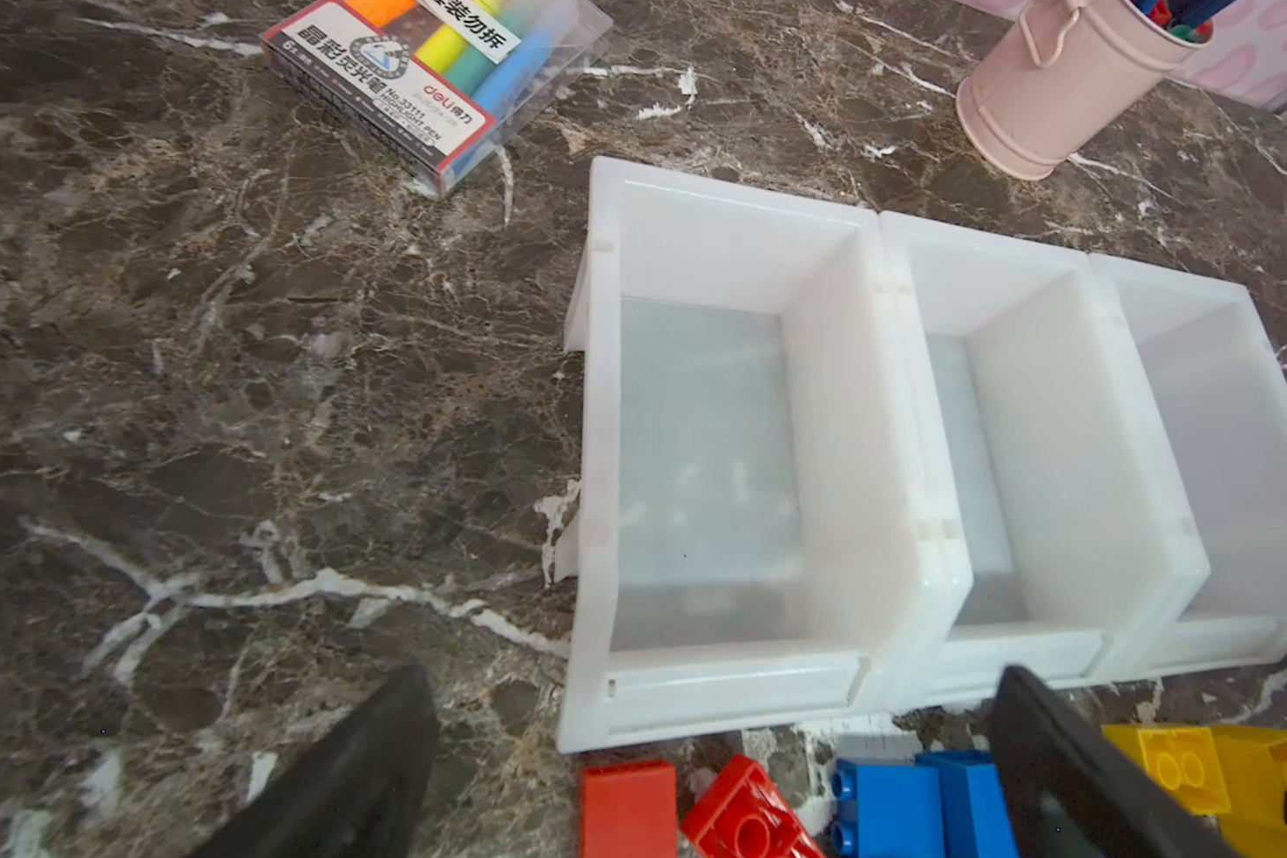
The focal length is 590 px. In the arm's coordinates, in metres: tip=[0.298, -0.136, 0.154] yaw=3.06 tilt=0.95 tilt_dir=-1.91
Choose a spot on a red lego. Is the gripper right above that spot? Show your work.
Red lego: pixel (627, 828)
Spot straight below the gripper: (593, 686)
Gap right in the picture: about 0.021 m
Gap up in the picture: about -0.040 m
Picture right, in the arm's axes = (cos(yaw), sin(yaw)) = (cos(3.06), sin(3.06)) = (-0.997, 0.082)
Picture up, in the arm's axes = (-sin(yaw), cos(yaw)) = (-0.082, -0.997)
Move = gap right * picture right + gap up * picture up = 0.021 * (-0.997, 0.082) + (-0.040) * (-0.082, -0.997) = (-0.018, 0.042) m
Target = tip + move = (0.298, -0.136) + (-0.018, 0.042) = (0.280, -0.094) m
Distance to move = sqrt((-0.018)^2 + 0.042^2) = 0.046 m
Lined up (within 0.02 m)? 0.046 >= 0.02, so no
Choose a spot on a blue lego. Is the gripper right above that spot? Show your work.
Blue lego: pixel (889, 828)
Spot straight below the gripper: (593, 686)
Gap right in the picture: about 0.123 m
Gap up in the picture: about -0.048 m
Picture right, in the arm's axes = (cos(yaw), sin(yaw)) = (cos(3.06), sin(3.06)) = (-0.997, 0.082)
Picture up, in the arm's axes = (-sin(yaw), cos(yaw)) = (-0.082, -0.997)
Move = gap right * picture right + gap up * picture up = 0.123 * (-0.997, 0.082) + (-0.048) * (-0.082, -0.997) = (-0.119, 0.058) m
Target = tip + move = (0.298, -0.136) + (-0.119, 0.058) = (0.179, -0.078) m
Distance to move = sqrt((-0.119)^2 + 0.058^2) = 0.132 m
Lined up (within 0.02 m)? 0.132 >= 0.02, so no
